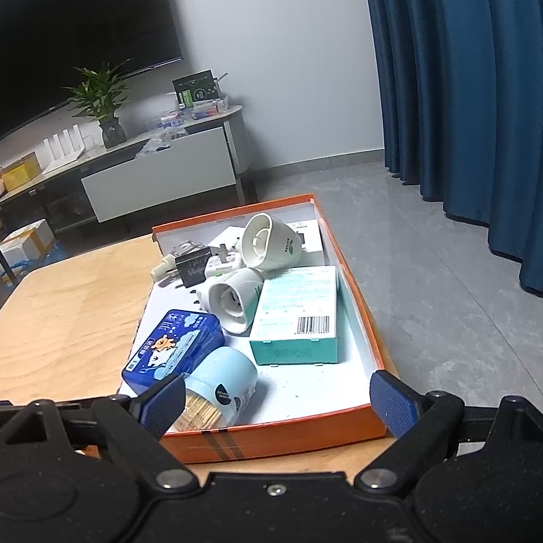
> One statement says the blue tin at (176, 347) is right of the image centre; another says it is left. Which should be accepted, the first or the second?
the second
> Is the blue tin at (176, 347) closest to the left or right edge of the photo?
left
